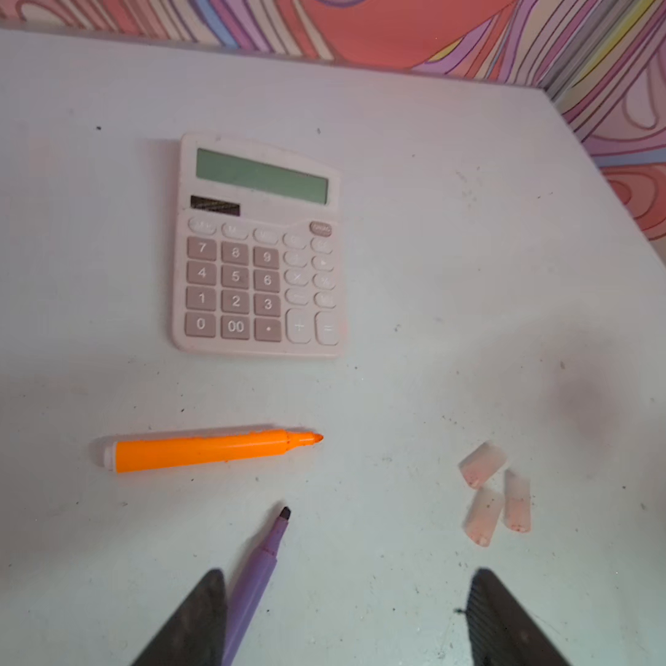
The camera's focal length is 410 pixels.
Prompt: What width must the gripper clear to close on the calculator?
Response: 12.0 cm.

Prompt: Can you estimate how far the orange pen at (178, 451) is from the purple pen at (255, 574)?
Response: 7.6 cm.

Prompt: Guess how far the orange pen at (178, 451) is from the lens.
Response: 23.0 cm.

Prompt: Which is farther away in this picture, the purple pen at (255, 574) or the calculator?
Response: The calculator.

